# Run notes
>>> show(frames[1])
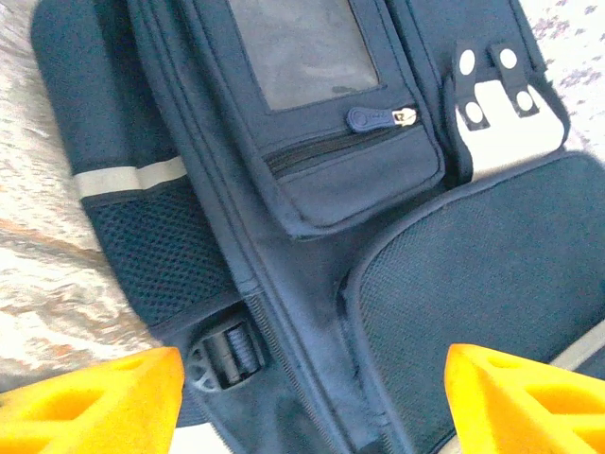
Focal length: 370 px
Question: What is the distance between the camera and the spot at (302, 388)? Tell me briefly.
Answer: Roughly 17cm from the viewpoint.

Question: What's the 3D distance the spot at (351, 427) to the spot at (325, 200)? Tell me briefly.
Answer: About 11cm apart.

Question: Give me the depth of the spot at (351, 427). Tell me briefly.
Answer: It's about 18cm away.

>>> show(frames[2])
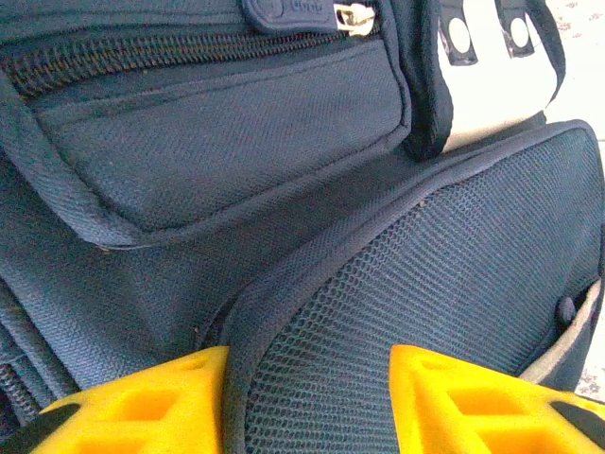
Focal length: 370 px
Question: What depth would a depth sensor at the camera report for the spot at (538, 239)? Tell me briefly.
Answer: Approximately 16cm.

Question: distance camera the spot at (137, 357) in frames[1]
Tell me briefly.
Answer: Around 8cm.

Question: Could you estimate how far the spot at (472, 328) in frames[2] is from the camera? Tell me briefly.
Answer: It's about 13cm away.

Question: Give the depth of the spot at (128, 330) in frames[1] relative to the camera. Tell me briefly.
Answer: Maybe 20cm.

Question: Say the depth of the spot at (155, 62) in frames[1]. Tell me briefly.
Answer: Estimated at 17cm.

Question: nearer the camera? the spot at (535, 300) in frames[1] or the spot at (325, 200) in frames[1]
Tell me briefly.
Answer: It looks like the spot at (325, 200) in frames[1] is nearer.

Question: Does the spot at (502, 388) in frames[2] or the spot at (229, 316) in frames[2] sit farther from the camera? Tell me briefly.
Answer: The spot at (229, 316) in frames[2] lies farther out.

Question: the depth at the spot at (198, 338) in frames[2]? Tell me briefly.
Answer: Around 10cm.

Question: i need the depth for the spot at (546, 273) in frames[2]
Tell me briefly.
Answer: Roughly 17cm from the viewpoint.

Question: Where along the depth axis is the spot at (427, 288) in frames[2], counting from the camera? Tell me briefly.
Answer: That's 12cm.

